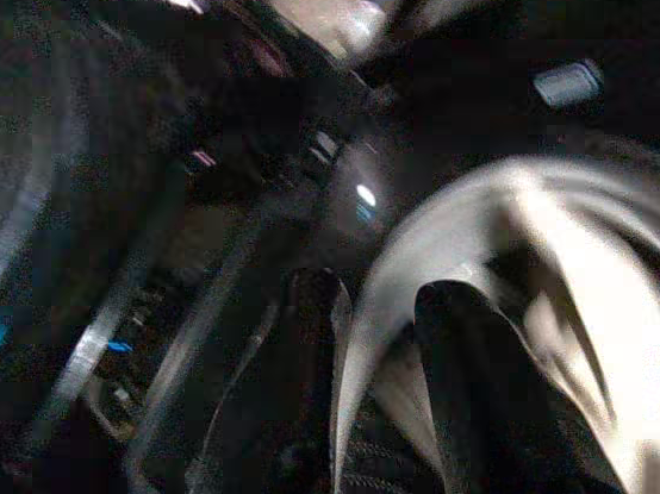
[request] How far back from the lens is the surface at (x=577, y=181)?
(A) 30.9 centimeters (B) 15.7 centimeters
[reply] A
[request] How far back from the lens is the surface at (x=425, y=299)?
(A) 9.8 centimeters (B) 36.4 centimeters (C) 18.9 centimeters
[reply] A
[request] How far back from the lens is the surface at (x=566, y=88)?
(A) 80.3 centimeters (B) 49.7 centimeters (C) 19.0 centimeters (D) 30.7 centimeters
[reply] D
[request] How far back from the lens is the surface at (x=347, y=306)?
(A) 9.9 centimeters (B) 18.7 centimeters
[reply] A
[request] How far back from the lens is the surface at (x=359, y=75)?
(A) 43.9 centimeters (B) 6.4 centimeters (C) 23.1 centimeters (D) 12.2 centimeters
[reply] A
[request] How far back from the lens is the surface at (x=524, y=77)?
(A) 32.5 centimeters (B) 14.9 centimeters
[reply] A
